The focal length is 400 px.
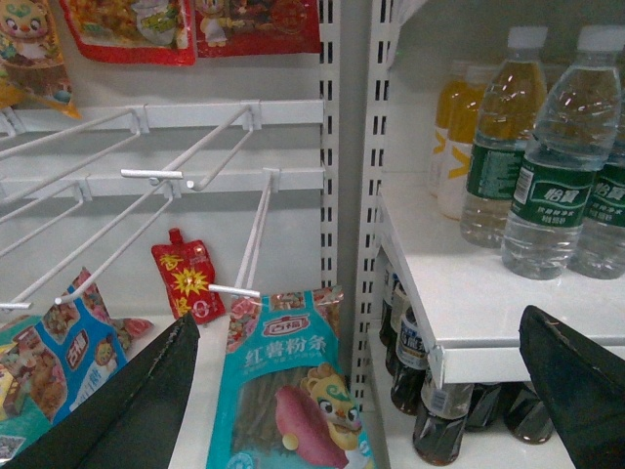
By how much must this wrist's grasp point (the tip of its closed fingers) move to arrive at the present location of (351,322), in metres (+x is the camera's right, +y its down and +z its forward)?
(0.045, 0.129, 0.666)

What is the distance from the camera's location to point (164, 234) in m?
0.634

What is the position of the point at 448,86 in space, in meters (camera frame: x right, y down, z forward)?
(0.158, -0.201, 0.494)

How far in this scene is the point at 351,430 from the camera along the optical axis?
0.472 meters

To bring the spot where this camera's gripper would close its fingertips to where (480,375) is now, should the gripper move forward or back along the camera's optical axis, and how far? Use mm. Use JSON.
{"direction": "forward", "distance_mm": 217}

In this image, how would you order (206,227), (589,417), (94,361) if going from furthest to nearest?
(206,227)
(94,361)
(589,417)

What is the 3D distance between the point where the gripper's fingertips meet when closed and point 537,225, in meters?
0.327

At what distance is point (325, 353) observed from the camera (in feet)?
1.837

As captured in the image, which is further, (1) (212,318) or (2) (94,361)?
(1) (212,318)

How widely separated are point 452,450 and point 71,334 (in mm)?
473

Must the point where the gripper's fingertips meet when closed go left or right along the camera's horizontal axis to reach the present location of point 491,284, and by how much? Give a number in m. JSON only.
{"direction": "right", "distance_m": 0.156}

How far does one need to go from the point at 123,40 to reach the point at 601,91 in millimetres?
495

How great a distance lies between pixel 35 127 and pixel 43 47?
0.112 meters

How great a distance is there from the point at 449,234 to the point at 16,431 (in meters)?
0.478

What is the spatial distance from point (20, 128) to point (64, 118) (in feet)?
0.204

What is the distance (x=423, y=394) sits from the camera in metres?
0.483

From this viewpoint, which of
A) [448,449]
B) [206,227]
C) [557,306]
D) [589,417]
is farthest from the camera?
[206,227]

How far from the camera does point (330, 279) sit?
2.318 feet

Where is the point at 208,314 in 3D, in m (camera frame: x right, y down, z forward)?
(-0.200, 0.120, 0.683)

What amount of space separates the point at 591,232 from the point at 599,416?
36.3 centimetres

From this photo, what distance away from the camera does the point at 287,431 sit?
1.494 feet

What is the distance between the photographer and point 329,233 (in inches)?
26.15

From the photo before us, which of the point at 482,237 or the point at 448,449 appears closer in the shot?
the point at 482,237

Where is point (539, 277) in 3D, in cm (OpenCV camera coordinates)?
(21.4, 3.3, 38.9)

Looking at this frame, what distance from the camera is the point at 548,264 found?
1.249 ft

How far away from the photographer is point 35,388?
0.359 m

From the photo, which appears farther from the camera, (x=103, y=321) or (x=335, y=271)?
(x=335, y=271)
